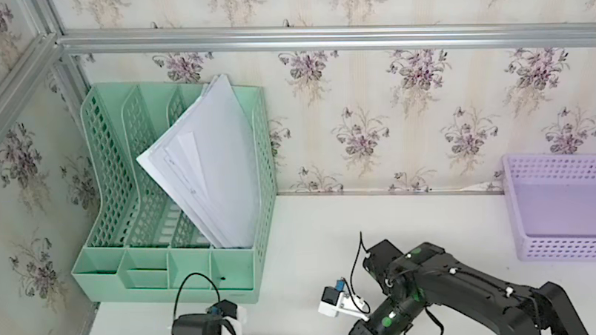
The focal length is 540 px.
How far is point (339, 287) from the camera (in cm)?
90.7
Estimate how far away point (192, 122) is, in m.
0.947
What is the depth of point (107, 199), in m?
1.104
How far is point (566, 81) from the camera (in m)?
1.074
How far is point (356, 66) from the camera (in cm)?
104.7
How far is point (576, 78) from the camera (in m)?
1.069
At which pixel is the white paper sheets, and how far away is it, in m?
(203, 158), 0.970 m
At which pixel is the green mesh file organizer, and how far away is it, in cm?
(150, 244), 112.6 cm
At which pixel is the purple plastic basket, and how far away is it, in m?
(563, 207), 1.235 m
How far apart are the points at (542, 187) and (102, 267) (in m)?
0.961
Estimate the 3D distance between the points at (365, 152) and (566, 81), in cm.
43.5
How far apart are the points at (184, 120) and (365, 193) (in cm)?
45.4
